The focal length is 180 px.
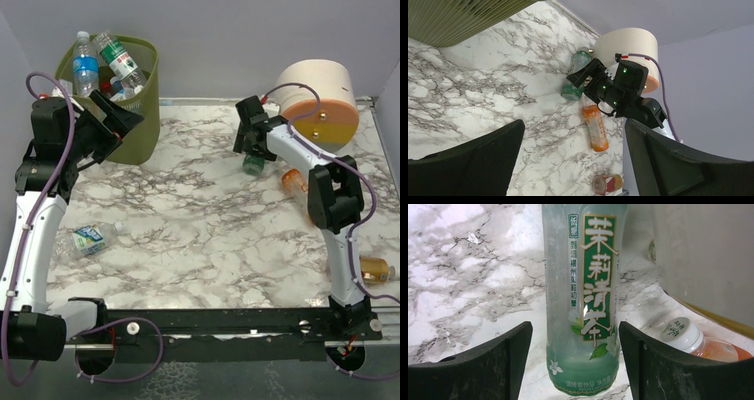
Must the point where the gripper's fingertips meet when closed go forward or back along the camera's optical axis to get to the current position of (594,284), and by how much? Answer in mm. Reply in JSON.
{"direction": "back", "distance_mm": 31}

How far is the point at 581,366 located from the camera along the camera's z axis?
5.02 inches

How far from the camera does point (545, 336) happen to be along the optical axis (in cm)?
19.4

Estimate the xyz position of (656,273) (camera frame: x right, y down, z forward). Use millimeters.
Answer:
(73, -29, 175)

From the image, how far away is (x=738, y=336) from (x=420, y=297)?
0.344 m

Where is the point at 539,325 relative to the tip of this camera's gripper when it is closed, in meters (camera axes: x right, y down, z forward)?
(-0.039, 0.006, 0.042)

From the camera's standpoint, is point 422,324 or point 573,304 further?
point 422,324

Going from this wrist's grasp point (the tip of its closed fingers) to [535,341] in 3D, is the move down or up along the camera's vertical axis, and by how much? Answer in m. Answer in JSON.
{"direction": "down", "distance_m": 0.024}

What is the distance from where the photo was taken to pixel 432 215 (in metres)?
0.168

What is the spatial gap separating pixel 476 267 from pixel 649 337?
0.575 ft

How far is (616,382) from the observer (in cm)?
20.5

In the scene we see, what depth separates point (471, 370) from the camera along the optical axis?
0.219 feet

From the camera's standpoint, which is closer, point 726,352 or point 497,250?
point 726,352

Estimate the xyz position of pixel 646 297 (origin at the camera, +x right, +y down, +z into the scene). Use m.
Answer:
(0.066, -0.006, 0.180)

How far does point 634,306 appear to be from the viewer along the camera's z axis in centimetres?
18.3

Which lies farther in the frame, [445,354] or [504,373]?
[445,354]

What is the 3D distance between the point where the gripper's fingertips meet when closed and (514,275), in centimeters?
8.3

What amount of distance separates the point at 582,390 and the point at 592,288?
7.7 cm

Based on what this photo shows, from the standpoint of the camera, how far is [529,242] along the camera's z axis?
0.171m

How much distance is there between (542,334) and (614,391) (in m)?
0.109

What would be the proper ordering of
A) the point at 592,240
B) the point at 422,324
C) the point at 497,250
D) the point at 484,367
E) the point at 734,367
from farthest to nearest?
the point at 422,324, the point at 497,250, the point at 592,240, the point at 484,367, the point at 734,367

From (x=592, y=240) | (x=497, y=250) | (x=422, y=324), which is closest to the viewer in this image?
(x=592, y=240)

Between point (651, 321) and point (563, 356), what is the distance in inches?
4.20

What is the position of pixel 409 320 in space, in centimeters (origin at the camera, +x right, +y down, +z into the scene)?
(-19.2, 1.9, 19.5)

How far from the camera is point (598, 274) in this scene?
4.58 inches

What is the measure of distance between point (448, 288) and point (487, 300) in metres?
0.043

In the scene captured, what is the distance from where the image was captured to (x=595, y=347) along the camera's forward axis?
12.8cm
